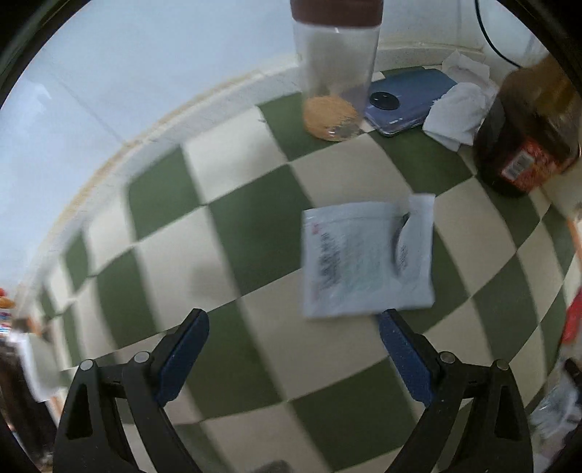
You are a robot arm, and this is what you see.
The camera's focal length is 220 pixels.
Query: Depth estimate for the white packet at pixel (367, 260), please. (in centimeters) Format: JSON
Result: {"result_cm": 13.0}
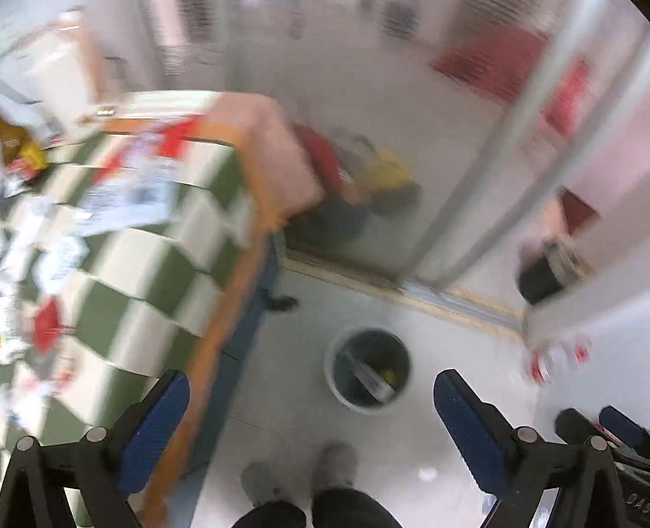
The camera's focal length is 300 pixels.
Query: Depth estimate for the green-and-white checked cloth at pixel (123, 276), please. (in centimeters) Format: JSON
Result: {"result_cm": 26.5}
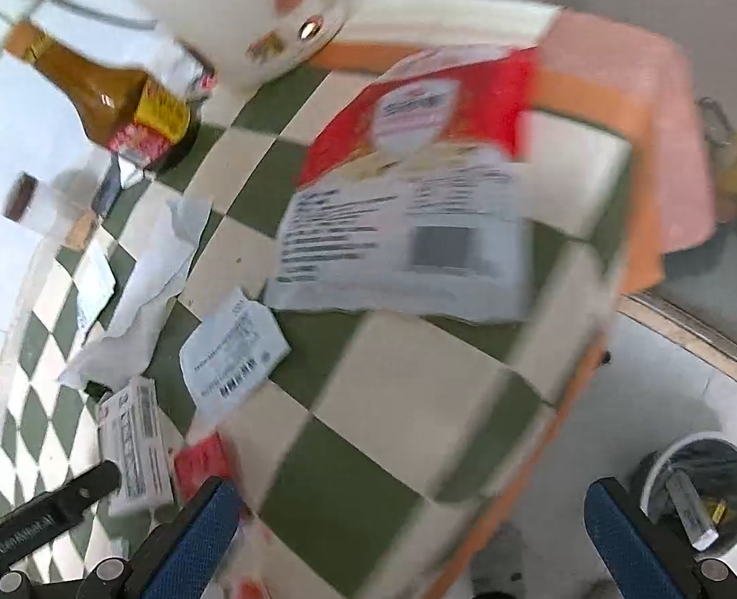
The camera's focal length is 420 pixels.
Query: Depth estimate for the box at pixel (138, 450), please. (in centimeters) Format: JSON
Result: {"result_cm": 25.4}
